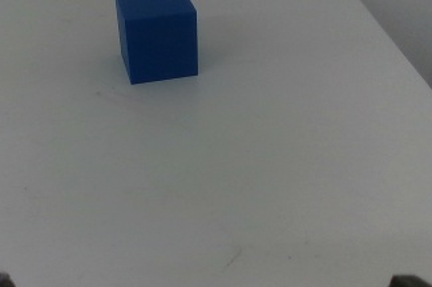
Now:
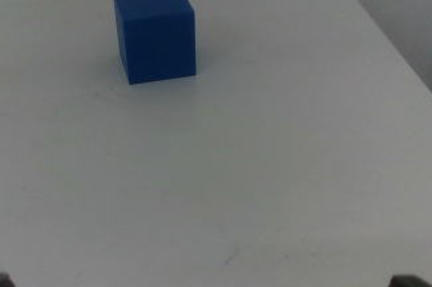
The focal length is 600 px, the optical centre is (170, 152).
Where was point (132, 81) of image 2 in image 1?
[134, 81]
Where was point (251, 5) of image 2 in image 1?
[253, 5]
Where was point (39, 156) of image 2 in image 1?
[40, 156]
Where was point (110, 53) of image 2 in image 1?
[112, 53]
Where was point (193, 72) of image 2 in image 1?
[195, 72]
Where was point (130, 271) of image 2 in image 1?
[132, 272]
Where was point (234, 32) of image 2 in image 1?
[236, 31]
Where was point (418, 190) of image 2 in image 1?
[420, 190]
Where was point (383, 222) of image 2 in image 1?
[385, 222]
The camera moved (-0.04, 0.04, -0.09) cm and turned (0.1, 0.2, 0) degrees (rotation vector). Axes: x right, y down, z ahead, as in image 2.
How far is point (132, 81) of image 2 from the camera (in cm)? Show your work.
Match in image 1: (134, 81)
Lens distortion: small
Corrected for the turn = (134, 81) rotated by (-0.1, -0.2, 0) degrees = (132, 82)
Disparity in y = 82 - 81 = 1 px, too small to triangulate
Depth by eye ≈ 44.8 cm
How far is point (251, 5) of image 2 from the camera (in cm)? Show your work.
Match in image 1: (253, 5)
Lens distortion: small
Corrected for the turn = (253, 5) rotated by (-0.1, -0.2, 0) degrees = (251, 6)
Disparity in y = 6 - 5 = 1 px, too small to triangulate
Depth by eye ≈ 55.3 cm
